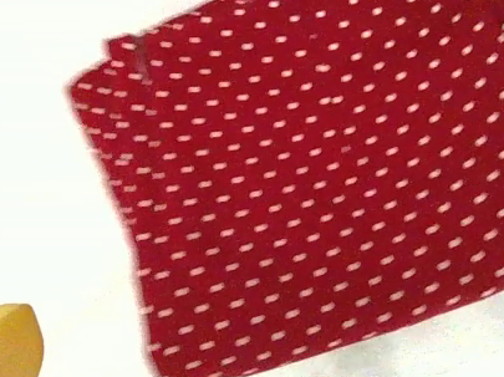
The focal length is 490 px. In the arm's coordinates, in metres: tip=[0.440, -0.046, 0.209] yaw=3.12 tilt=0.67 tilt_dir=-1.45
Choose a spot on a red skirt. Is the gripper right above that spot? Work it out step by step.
Red skirt: at (344, 167)
Going straight down, the gripper lands at: (315, 276)
Offset right in the image ≈ 0.016 m
Offset up in the image ≈ 0.053 m
Image right, in the arm's axes = (cos(yaw), sin(yaw)) = (cos(3.12), sin(3.12)) = (-1.000, 0.022)
Image up, in the arm's axes = (-sin(yaw), cos(yaw)) = (-0.022, -1.000)
Move = offset right × image right + offset up × image up = 0.016 × (-1.000, 0.022) + 0.053 × (-0.022, -1.000) = (-0.017, -0.053) m
New position = tip + move = (0.440, -0.046) + (-0.017, -0.053) = (0.423, -0.099) m
Distance to move = √((-0.017)² + (-0.053)²) = 0.056 m
Lined up (within 0.02 m)? 0.056 ≥ 0.02, so no
